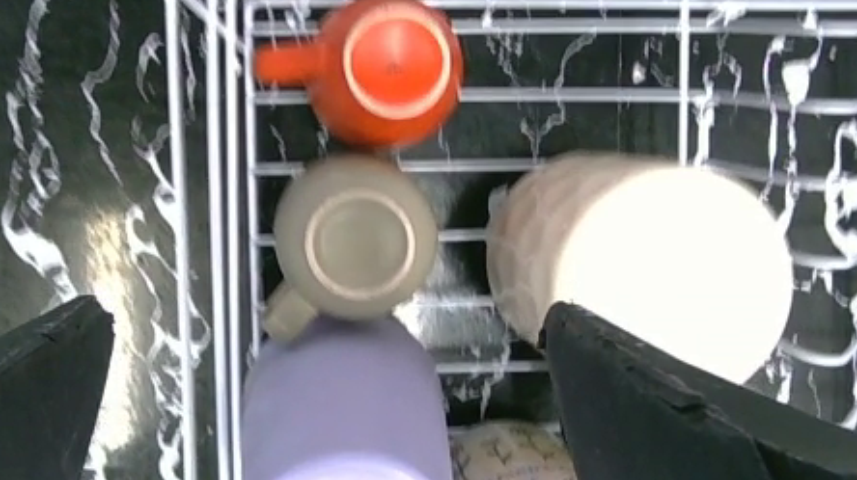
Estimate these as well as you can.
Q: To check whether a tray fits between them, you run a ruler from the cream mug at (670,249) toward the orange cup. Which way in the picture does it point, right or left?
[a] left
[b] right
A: a
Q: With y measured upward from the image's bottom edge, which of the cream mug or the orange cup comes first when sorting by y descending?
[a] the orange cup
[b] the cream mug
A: a
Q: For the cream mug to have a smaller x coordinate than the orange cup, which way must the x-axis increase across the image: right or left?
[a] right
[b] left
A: b
